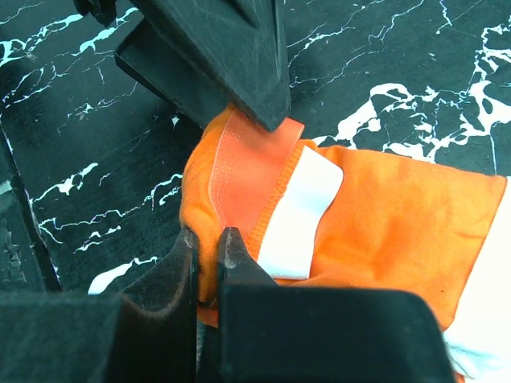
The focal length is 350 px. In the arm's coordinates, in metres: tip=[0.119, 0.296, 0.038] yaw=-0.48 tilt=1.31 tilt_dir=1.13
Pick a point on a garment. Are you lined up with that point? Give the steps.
Garment: at (357, 218)
Where the gripper would land if lowered vertically: (213, 234)
Offset right in the image ≈ 0.063 m
Offset up in the image ≈ 0.007 m
Image right, in the arm's axes = (cos(yaw), sin(yaw)) = (cos(-0.48), sin(-0.48)) = (0.887, -0.462)
Image up, in the arm's axes = (-sin(yaw), cos(yaw)) = (0.462, 0.887)
Move = offset right × image right + offset up × image up = 0.063 × (0.887, -0.462) + 0.007 × (0.462, 0.887) = (0.059, -0.023) m
Target = tip + move = (0.119, 0.296) + (0.059, -0.023) = (0.178, 0.273) m
Length of the move = √(0.059² + (-0.023)²) = 0.063 m
Lined up (within 0.02 m)? 0.063 ≥ 0.02, so no
